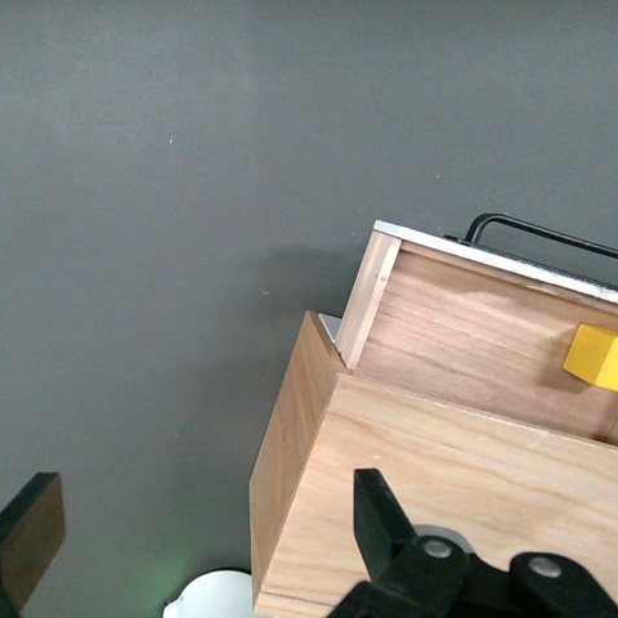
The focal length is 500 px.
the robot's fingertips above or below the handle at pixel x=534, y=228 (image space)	below
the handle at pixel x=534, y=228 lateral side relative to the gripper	right
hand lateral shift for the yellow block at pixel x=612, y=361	right by 0.344 metres
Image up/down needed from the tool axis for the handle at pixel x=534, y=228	up
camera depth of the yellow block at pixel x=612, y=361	0.446 metres
